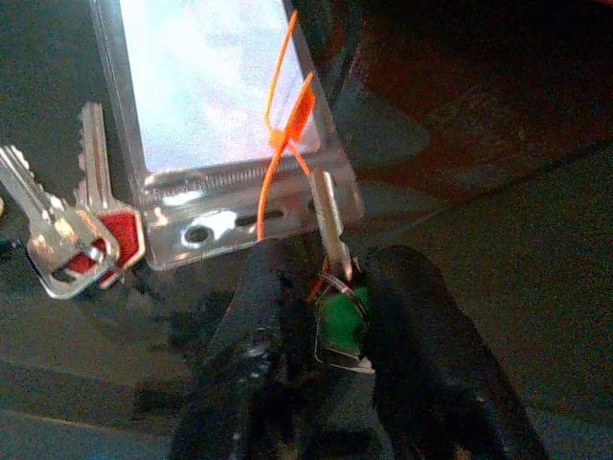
Q: How far are the surface at (30, 197) and the surface at (31, 241) from each other in centimeters?
A: ~1.2 cm
Q: Give a pixel on any keys, and its distance along the optical axis in centimeters.
A: (337, 287), 9.2 cm
Q: What is the true 3D distance from the surface at (487, 364) to the surface at (98, 238) in centimeters?
A: ~9.3 cm
